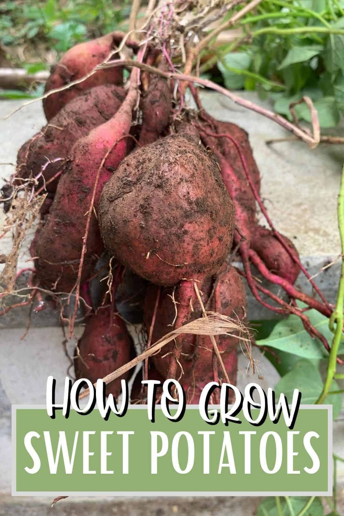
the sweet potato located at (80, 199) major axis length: 18.5 cm.
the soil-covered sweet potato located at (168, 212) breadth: 10.4 cm.
